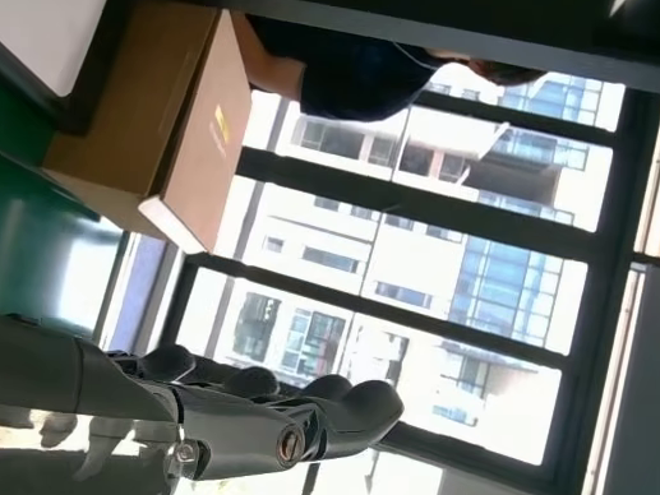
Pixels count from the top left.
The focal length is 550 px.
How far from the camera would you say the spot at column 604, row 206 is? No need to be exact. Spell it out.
two hundred forty-four centimetres
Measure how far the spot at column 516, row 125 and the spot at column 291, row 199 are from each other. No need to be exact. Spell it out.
one hundred four centimetres
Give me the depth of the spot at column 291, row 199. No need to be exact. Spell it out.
two hundred fifty-three centimetres
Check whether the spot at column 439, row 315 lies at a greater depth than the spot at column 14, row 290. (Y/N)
Y
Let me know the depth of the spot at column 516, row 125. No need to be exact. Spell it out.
two hundred fifty-four centimetres
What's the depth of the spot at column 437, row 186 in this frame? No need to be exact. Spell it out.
two hundred fifty-one centimetres
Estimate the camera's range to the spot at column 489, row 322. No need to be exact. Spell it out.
two hundred thirty-seven centimetres
